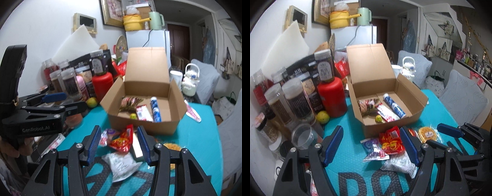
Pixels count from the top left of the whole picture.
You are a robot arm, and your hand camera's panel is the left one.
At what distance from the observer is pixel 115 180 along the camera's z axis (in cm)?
16.8

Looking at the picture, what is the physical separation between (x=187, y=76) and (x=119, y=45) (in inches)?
21.78

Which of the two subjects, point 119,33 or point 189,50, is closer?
point 119,33

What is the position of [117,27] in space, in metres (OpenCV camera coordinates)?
(-0.010, -0.897, 0.836)

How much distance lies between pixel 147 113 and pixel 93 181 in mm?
321

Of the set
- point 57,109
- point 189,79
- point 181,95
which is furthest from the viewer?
point 189,79

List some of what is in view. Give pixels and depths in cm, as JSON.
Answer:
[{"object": "red snack packet", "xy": [123, 141], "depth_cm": 24.6}]

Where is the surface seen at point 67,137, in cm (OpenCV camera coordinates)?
(-21.7, 14.6, 33.5)

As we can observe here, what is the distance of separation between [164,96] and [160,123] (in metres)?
0.255

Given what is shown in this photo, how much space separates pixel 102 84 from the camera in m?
0.401

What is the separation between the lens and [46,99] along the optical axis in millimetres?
150

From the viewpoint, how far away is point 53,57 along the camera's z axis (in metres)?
0.354

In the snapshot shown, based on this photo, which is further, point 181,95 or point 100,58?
point 100,58

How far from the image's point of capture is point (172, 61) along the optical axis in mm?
1220

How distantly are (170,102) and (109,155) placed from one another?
330 millimetres

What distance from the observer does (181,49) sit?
8.424 feet

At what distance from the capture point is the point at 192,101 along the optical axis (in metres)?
0.416

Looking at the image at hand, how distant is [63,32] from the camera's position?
14.16 inches
